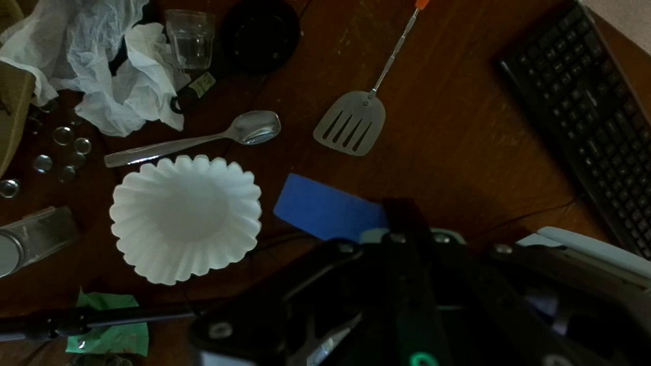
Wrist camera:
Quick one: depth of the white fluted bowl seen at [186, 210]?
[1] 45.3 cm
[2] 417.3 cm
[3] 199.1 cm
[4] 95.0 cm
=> 1
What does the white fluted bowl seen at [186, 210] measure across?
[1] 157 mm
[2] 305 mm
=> 1
